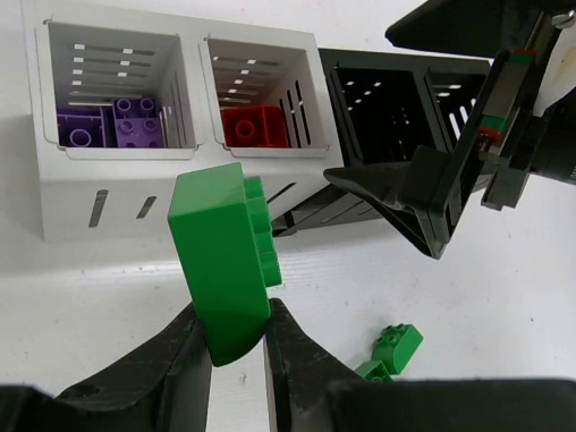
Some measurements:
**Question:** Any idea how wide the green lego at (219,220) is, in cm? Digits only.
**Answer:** 2.4

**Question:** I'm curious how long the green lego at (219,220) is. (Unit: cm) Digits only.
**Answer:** 5.1

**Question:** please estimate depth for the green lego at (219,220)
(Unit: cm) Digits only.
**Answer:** 10.6

